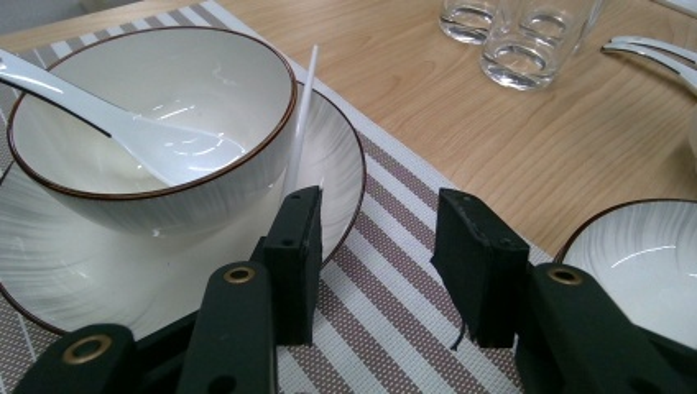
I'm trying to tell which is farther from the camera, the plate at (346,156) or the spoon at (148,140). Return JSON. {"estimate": "plate"}
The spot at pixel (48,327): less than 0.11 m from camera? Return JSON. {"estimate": false}
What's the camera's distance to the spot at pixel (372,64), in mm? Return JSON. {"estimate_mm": 306}
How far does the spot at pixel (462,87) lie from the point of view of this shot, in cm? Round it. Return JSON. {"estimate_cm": 29}
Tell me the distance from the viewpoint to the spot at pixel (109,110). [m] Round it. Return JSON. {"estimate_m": 0.16}
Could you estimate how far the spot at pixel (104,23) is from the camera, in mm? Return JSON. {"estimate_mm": 326}
